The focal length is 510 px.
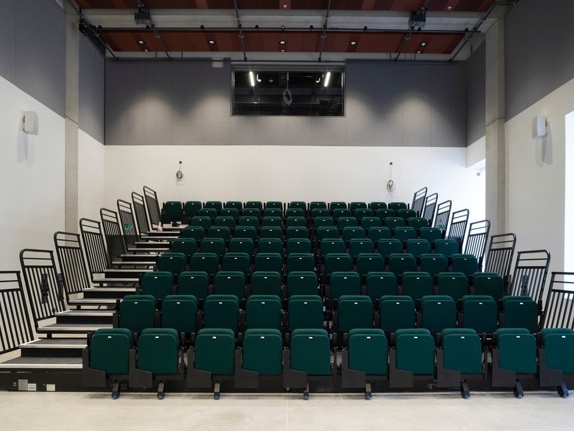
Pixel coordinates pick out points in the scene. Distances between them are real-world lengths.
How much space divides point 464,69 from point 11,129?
11206mm

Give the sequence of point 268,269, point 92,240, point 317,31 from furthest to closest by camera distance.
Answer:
point 317,31
point 92,240
point 268,269

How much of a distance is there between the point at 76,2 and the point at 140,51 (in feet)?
8.53

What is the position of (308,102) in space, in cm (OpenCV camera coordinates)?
(58, -306, 1380)

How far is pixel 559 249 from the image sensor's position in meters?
8.69

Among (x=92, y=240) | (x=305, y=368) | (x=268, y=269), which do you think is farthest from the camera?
(x=92, y=240)

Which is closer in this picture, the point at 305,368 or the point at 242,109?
the point at 305,368

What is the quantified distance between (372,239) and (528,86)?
4.52 metres

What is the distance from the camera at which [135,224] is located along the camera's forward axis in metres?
12.7

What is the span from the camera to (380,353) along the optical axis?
536 centimetres

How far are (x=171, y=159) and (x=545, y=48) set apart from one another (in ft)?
29.7

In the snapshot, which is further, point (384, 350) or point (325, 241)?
point (325, 241)

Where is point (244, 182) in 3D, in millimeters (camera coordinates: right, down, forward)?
(-1143, -890, 13576)

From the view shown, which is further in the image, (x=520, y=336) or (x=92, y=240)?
(x=92, y=240)

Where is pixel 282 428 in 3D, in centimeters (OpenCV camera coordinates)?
(-4, 182, 436)

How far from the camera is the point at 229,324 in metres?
6.07

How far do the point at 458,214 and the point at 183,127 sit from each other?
302 inches

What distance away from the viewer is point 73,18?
454 inches

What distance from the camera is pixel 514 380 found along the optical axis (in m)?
5.36

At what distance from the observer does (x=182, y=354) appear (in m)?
5.41

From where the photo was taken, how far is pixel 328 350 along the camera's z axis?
17.6ft

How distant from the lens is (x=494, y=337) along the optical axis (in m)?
5.61

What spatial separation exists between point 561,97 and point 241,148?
7.64m
